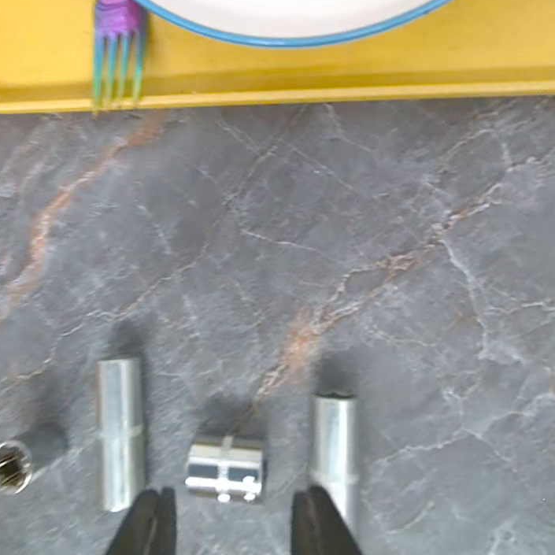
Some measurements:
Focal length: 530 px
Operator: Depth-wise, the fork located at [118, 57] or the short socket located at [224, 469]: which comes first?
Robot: Going with the short socket.
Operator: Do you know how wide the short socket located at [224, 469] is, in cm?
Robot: 2.6 cm
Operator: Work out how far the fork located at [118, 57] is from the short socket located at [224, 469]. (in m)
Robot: They're about 0.151 m apart.
